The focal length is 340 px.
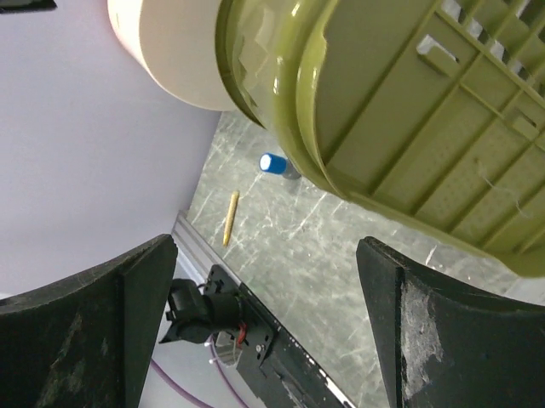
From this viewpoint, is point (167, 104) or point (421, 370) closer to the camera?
point (421, 370)

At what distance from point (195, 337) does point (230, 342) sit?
110 millimetres

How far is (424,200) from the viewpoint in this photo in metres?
0.22

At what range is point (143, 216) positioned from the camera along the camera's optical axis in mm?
712

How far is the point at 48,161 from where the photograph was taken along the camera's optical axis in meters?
0.56

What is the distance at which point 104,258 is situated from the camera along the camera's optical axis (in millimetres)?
699

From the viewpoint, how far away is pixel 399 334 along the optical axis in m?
0.10

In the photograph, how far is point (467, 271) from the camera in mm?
332

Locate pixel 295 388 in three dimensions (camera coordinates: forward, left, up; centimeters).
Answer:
(46.7, -2.3, -26.3)

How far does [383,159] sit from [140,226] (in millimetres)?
635

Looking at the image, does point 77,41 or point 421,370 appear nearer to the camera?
point 421,370

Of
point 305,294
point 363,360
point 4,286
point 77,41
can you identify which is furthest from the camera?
point 4,286

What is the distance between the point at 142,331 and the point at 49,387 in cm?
4.3

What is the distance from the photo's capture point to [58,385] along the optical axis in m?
0.07

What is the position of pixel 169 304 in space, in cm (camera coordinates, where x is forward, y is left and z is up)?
(46.7, 15.3, -14.5)

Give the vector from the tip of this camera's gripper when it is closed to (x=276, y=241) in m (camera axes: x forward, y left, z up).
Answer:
(0.387, 0.001, -0.047)

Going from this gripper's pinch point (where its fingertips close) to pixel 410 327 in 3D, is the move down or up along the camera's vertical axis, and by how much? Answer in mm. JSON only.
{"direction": "down", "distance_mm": 19}

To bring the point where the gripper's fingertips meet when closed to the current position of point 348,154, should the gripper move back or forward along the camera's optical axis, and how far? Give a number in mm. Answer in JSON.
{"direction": "forward", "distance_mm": 45}

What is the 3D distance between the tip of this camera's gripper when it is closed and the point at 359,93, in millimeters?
95

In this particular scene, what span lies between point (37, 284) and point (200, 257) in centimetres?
30.9

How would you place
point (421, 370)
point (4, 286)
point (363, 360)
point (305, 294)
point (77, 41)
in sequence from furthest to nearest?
point (4, 286), point (77, 41), point (305, 294), point (363, 360), point (421, 370)

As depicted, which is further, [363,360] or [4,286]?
[4,286]

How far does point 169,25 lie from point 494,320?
1.484 ft

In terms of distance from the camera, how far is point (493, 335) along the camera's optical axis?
60 mm

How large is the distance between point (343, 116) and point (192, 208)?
60.7cm

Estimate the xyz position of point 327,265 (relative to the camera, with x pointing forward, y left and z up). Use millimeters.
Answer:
(457, -66, -88)

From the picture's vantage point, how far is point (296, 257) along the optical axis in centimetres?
50.1
